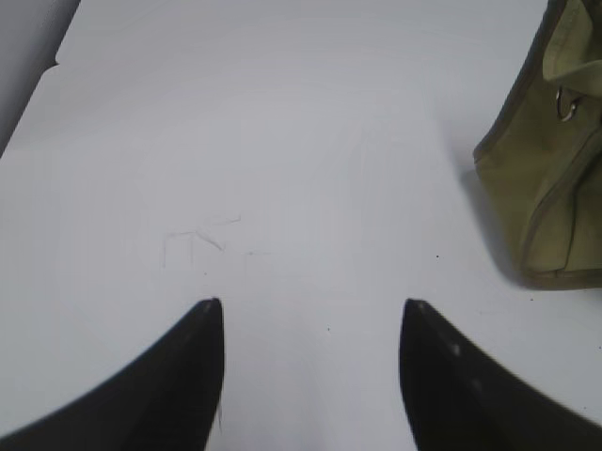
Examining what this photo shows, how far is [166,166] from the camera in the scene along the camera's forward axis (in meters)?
0.376

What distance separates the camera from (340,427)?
0.248m

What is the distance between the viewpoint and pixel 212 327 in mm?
106

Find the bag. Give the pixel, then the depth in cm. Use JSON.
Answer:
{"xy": [550, 178], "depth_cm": 25.9}

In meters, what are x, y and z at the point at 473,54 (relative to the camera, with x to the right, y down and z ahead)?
(0.175, -0.158, 0.473)

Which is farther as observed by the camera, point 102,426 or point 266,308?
point 266,308

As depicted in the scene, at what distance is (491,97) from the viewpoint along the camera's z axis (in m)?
0.428

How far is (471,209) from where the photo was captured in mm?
343

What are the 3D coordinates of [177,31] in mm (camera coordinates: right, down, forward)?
(-137, -198, 515)

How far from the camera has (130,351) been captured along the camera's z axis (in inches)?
10.87

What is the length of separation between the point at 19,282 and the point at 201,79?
24.6 centimetres

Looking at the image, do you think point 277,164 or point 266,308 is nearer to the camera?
point 266,308

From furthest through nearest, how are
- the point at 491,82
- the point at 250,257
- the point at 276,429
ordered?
1. the point at 491,82
2. the point at 250,257
3. the point at 276,429

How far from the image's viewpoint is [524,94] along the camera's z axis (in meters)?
0.300

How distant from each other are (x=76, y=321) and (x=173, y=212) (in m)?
0.098

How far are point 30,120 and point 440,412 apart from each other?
0.440 meters

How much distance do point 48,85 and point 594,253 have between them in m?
0.474

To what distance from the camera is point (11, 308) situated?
0.968 feet
